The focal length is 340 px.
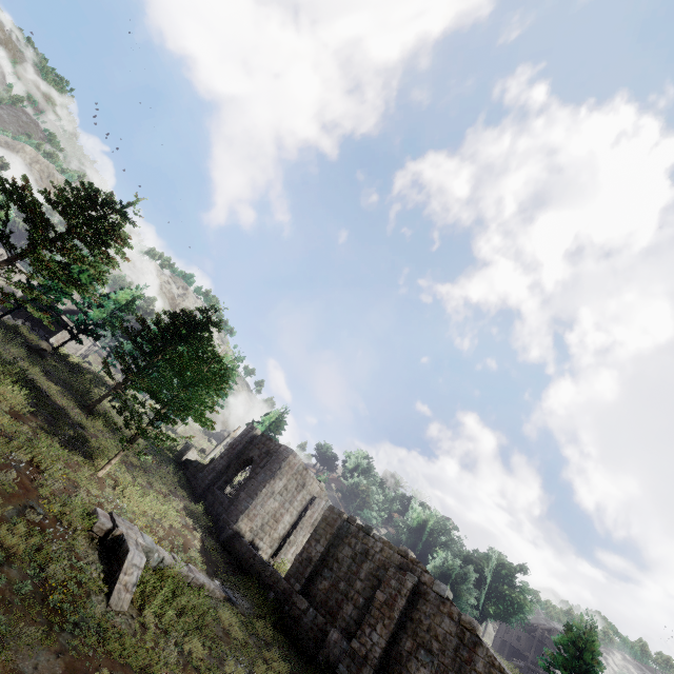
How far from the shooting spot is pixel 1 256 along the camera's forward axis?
4203 cm

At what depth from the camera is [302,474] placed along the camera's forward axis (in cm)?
2498

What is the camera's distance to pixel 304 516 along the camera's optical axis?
25.2 metres

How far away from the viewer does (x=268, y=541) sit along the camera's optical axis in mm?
23391

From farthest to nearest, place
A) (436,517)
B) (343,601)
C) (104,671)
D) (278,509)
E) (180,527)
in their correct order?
1. (436,517)
2. (278,509)
3. (180,527)
4. (343,601)
5. (104,671)

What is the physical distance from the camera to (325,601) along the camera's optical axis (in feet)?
53.2

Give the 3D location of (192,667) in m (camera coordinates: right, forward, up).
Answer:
(-4.05, 9.42, -9.23)

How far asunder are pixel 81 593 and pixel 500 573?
56584 millimetres

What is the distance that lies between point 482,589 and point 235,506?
40.0 m

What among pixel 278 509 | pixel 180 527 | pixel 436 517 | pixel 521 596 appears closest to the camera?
pixel 180 527

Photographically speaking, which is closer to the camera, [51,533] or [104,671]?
[104,671]

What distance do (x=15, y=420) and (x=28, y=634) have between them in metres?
10.0

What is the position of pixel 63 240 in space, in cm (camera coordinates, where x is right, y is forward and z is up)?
(-1343, 1656, 474)

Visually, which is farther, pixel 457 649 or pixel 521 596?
pixel 521 596

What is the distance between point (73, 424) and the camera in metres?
18.0

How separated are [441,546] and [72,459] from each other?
56879 millimetres

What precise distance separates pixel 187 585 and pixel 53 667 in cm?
719

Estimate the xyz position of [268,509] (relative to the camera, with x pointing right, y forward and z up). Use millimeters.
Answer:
(-4717, 23047, -11776)

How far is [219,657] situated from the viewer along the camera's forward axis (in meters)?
10.6

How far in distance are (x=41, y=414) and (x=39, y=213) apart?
10.00m

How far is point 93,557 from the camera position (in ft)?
33.4

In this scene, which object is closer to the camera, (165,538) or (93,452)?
(165,538)

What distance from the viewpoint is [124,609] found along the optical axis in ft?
31.8
